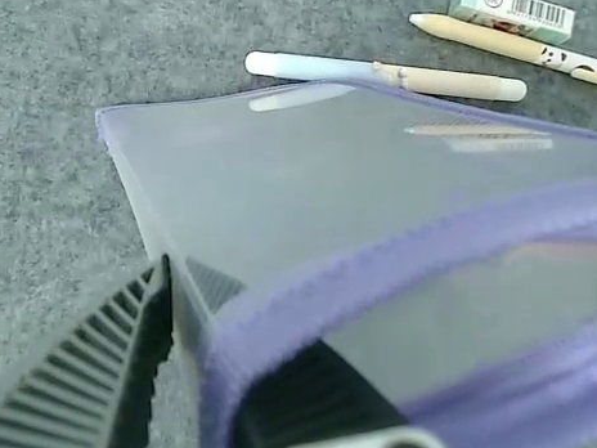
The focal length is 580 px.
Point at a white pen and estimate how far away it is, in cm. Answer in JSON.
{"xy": [384, 76], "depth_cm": 29.2}
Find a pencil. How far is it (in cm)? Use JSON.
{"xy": [525, 56], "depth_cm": 29.9}
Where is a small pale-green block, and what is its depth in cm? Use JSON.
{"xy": [512, 12], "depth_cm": 29.1}
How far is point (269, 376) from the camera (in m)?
0.09
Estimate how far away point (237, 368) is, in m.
0.09
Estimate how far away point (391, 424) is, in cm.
8.1
